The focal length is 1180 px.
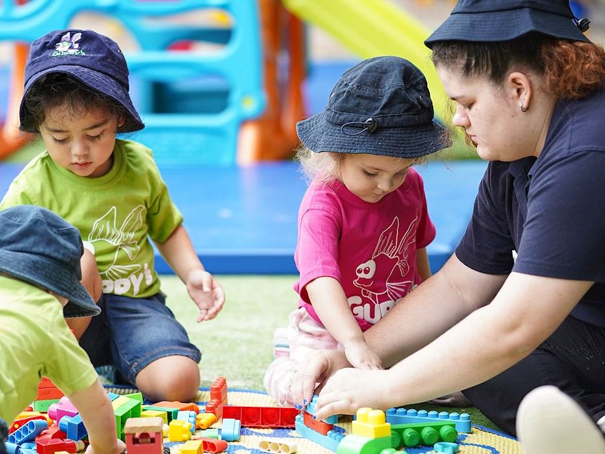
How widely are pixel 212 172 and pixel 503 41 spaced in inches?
118

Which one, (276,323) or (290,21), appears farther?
(290,21)

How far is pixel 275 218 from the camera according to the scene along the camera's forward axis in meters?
4.00

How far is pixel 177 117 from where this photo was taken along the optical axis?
5.11 m

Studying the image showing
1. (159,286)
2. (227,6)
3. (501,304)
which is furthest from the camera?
(227,6)

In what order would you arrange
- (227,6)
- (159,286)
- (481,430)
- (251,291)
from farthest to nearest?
(227,6), (251,291), (159,286), (481,430)

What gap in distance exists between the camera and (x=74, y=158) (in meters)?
2.60

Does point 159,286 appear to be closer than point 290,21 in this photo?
Yes

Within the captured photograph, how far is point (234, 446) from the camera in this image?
2.31 meters

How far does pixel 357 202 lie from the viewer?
8.25 feet

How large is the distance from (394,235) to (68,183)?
0.74 metres

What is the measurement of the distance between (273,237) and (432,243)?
1.79 feet

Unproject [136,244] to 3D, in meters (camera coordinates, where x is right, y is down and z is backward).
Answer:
(-0.38, 0.04, -2.75)

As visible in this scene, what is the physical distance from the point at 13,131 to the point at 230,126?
136cm

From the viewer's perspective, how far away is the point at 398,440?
2.27 meters

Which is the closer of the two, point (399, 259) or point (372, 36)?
point (399, 259)

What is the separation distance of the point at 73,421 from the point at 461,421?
765 mm

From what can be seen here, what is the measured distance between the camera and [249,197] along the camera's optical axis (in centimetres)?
435

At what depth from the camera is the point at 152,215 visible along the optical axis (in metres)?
2.78

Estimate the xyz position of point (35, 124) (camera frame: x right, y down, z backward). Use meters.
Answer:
(-0.58, -0.22, -2.60)

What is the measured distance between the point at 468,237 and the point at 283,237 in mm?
1346

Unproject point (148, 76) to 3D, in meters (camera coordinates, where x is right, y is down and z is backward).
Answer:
(-0.67, -0.66, -5.21)

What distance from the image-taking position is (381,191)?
8.03 ft
